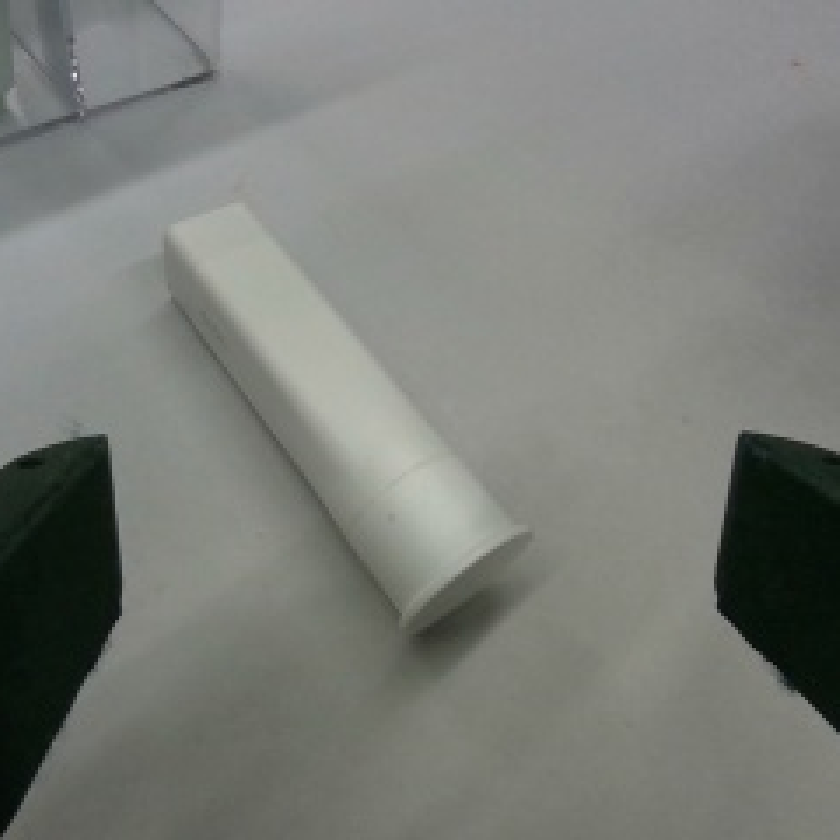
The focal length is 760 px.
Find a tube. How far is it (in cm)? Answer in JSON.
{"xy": [334, 400], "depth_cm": 13.1}
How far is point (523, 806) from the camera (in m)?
0.12
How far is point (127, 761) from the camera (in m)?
0.12
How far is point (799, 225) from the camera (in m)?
0.21
